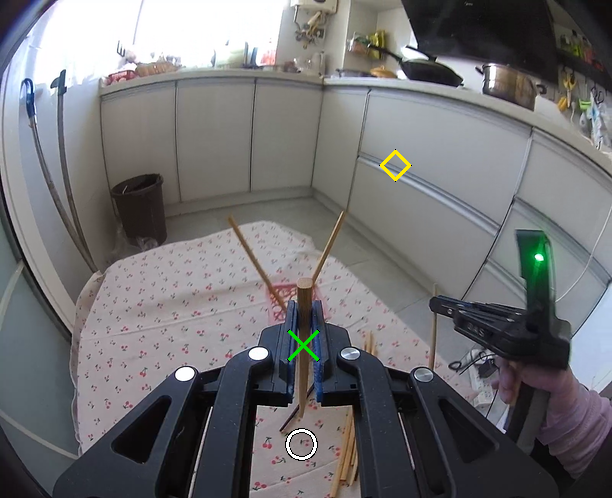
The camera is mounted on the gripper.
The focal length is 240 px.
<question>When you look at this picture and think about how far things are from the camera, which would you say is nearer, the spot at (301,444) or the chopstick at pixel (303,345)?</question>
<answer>the chopstick at pixel (303,345)</answer>
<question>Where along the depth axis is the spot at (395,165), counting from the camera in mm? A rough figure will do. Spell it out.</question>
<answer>eight hundred seventy-three millimetres</answer>
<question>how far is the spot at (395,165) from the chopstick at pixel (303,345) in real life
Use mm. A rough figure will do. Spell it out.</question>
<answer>nine hundred twenty-seven millimetres</answer>
